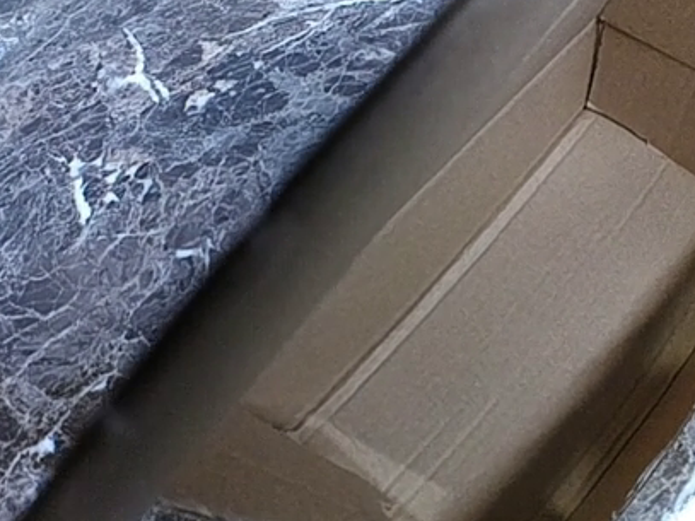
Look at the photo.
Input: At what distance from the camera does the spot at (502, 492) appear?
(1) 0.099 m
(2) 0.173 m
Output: 2
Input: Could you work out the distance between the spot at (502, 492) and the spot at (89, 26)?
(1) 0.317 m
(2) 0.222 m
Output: 1
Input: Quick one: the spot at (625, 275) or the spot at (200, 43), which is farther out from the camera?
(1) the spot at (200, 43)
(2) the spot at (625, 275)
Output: 1
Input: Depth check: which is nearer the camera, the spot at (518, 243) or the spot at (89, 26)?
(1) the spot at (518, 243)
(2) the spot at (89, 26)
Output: 1
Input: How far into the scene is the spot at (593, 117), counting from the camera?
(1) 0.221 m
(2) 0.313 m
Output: 1
